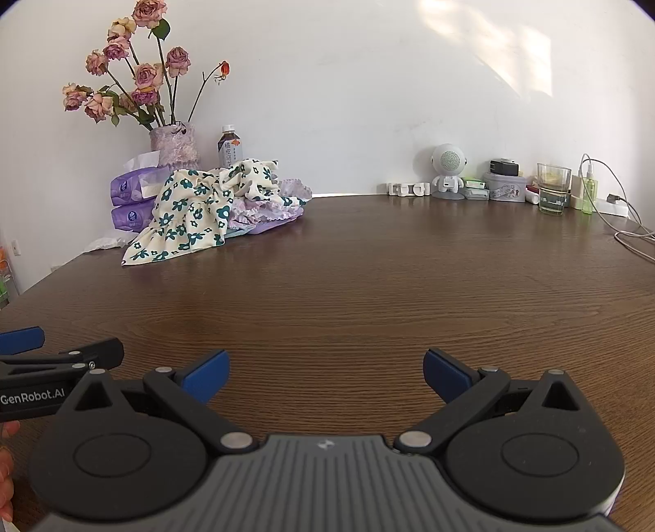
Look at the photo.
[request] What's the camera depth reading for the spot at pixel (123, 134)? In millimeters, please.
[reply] 734
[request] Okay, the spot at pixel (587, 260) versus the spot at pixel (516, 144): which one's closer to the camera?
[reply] spot at pixel (587, 260)
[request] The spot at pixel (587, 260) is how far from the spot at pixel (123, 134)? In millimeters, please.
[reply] 1178
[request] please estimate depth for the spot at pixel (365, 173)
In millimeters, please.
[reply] 737
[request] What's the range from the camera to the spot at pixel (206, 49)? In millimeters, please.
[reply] 614
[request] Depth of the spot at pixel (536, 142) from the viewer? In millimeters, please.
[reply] 637
